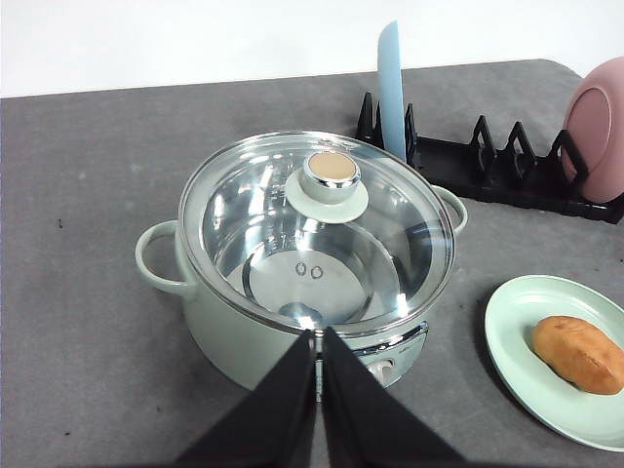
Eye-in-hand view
Q1. How far into the scene is the spot at column 172, row 435, counting from the camera?
A. 23.4 centimeters B. 38.4 centimeters C. 14.3 centimeters
A1. B

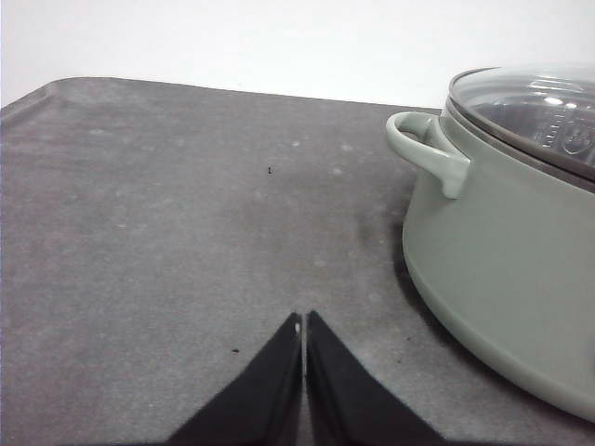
Q2. How far into the scene is the spot at column 164, row 192, counting from the camera?
A. 83.9 centimeters B. 41.1 centimeters
A2. B

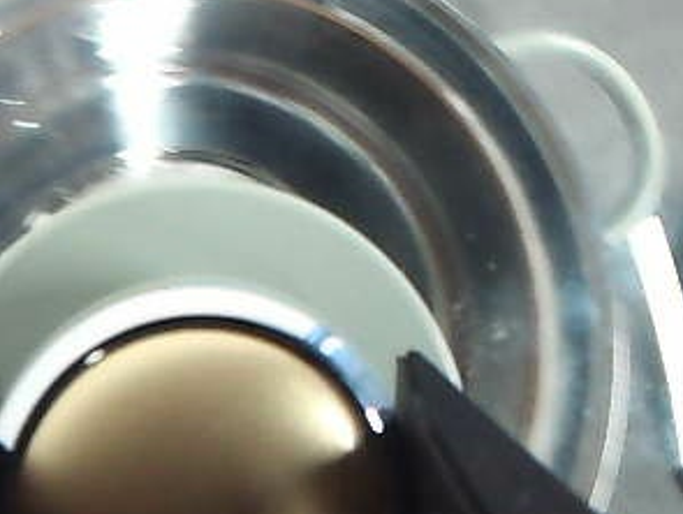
Q3. How far into the scene is the spot at column 79, row 348, counting from the camera?
A. 5.6 centimeters B. 10.9 centimeters C. 21.3 centimeters
A3. B

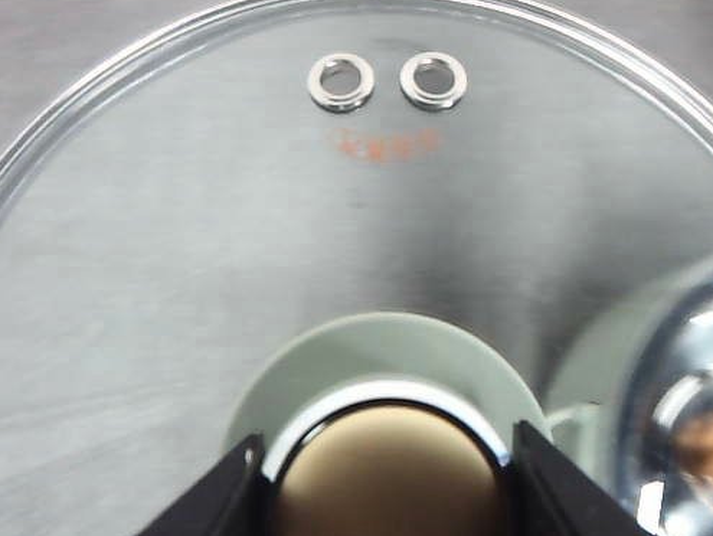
Q4. How far into the scene is the spot at column 65, row 97, counting from the camera?
A. 79.9 centimeters B. 16.4 centimeters C. 27.8 centimeters D. 47.1 centimeters
A4. B

